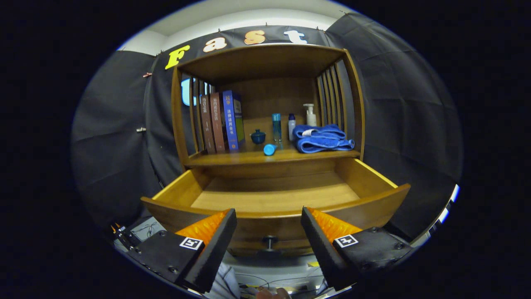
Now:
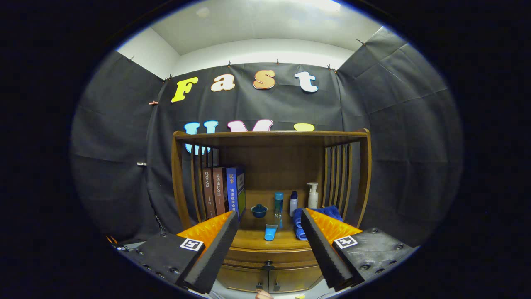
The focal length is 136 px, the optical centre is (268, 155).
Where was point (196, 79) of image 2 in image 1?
[187, 46]
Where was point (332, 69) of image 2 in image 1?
[320, 30]
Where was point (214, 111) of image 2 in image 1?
hidden
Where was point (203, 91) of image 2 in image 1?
[196, 54]
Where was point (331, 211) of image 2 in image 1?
[331, 127]
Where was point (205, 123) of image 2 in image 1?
hidden
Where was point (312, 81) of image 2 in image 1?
[301, 37]
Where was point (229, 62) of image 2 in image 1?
[219, 29]
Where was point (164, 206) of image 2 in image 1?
[166, 168]
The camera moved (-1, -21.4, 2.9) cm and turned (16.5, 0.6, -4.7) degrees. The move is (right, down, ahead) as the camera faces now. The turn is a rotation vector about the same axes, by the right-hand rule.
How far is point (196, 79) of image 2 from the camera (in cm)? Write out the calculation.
Same point in image 1: (187, 46)
Lens distortion: too large to triangulate
Estimated depth ≈ 105.2 cm
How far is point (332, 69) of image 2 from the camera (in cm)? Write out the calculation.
Same point in image 1: (320, 30)
Lens distortion: too large to triangulate
Estimated depth ≈ 114.8 cm
